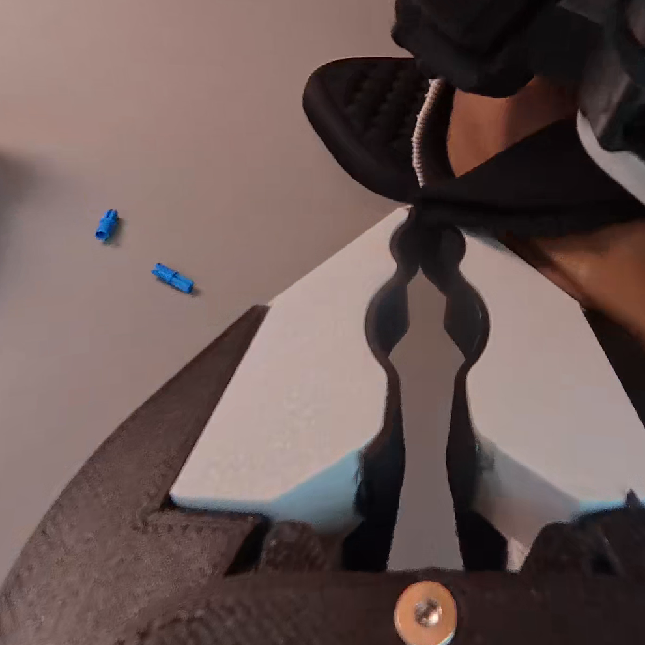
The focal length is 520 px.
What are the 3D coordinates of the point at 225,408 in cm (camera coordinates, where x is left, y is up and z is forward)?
(1.3, -1.2, 8.2)

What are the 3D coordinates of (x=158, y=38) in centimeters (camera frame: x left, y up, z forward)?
(9.5, 17.2, 32.3)

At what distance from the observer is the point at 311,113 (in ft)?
0.977

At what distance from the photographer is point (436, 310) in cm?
23.6

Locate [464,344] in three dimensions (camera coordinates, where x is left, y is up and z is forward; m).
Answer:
(-0.030, -0.004, 0.105)

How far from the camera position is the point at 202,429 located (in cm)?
8.0

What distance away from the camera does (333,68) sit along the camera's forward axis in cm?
30.9

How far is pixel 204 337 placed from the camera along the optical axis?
21.0 cm

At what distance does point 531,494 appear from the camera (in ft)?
0.215

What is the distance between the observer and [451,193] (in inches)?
4.38

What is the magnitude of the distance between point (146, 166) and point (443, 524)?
20.1 cm

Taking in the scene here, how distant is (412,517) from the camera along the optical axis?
18.2cm

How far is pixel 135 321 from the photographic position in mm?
211
